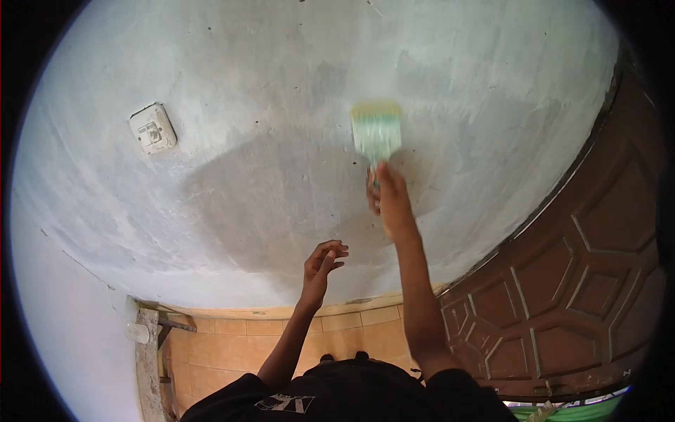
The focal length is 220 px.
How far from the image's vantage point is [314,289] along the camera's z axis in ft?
1.322

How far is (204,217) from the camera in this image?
1.348ft

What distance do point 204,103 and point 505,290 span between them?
1.210 metres

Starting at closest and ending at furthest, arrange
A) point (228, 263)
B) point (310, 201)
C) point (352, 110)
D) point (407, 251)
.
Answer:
point (352, 110) < point (407, 251) < point (310, 201) < point (228, 263)

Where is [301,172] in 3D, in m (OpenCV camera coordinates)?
(-0.072, -0.081, 0.363)

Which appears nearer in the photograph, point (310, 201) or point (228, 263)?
point (310, 201)

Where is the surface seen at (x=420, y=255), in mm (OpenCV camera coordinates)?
(126, 59, 331)

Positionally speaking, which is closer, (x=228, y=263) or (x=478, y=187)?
(x=478, y=187)

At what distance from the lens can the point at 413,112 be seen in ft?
0.943

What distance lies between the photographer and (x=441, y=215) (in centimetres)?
54.8

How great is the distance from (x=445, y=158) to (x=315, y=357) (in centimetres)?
150.7

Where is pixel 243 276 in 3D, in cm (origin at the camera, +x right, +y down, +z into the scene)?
(-35.0, 20.2, 69.1)

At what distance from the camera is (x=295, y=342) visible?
1.305ft

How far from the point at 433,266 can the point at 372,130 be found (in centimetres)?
77.6

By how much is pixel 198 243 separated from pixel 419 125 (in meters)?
0.590

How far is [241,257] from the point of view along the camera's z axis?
1.916 ft

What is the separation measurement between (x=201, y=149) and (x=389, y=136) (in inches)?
11.45

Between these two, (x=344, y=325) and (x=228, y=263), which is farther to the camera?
(x=344, y=325)

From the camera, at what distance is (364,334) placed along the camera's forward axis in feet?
4.691

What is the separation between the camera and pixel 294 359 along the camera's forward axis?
0.399 m

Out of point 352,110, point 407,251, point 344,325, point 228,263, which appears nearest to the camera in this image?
point 352,110

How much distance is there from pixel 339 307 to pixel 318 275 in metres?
1.014

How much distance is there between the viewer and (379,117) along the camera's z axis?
0.278 m
